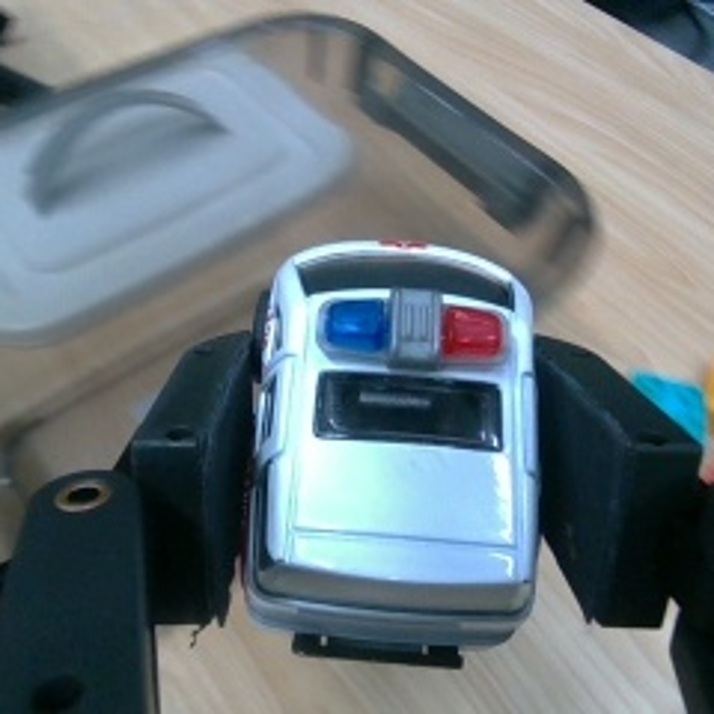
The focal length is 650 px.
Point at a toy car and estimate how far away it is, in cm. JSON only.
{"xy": [394, 534], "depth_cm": 8.2}
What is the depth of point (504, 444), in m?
0.09
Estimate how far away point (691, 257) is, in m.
0.36
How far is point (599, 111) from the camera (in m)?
0.44
